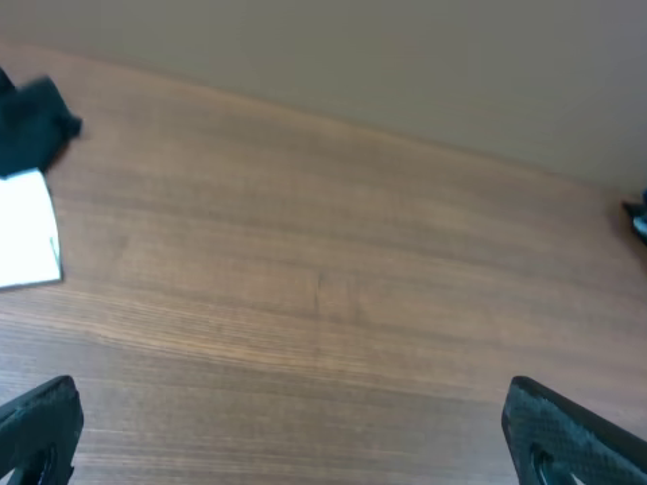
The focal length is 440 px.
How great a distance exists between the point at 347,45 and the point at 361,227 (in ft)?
0.759

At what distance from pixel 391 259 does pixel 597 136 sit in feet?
1.318

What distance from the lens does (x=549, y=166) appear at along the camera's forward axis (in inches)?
26.14

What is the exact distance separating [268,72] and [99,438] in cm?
44.9

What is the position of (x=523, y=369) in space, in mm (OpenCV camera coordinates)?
(171, 109, 384)

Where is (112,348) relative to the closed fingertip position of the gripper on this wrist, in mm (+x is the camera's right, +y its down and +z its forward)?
(-134, 37, 188)

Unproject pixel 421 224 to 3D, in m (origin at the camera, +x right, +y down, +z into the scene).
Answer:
(0.106, -0.020, 0.487)

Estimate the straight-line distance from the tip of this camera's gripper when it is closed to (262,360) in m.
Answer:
0.227

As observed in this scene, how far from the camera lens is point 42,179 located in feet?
1.153

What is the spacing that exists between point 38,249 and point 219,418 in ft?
0.598

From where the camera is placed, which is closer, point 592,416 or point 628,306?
point 592,416

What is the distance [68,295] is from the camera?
0.979ft

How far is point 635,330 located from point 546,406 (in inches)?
19.06

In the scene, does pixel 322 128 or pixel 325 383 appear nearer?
pixel 325 383

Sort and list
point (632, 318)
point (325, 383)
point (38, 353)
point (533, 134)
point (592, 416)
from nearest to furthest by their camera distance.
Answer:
point (592, 416) → point (38, 353) → point (325, 383) → point (632, 318) → point (533, 134)

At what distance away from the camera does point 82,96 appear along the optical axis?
1.525ft

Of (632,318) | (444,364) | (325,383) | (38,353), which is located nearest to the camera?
(38,353)

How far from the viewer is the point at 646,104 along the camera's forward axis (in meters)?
0.589

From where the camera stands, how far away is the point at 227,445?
0.868 feet

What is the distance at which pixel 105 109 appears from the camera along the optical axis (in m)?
0.460

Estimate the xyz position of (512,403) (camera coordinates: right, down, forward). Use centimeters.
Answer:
(4.0, 3.4, 9.5)

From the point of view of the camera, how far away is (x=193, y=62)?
0.533 meters

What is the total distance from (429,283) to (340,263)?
0.089 metres

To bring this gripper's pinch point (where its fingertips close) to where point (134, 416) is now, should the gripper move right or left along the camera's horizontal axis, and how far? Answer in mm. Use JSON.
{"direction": "left", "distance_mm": 108}

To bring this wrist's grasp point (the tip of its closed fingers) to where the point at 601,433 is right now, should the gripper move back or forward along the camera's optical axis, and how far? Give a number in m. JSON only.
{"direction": "back", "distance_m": 0.024}

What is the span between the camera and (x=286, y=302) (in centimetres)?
35.5

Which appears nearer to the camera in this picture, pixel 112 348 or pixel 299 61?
pixel 112 348
